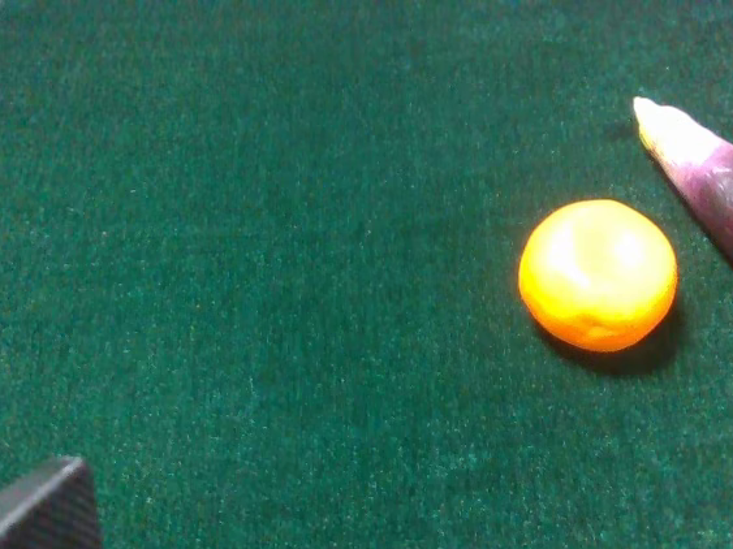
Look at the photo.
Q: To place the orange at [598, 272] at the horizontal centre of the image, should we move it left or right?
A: left
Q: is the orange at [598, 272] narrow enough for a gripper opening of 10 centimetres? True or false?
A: true
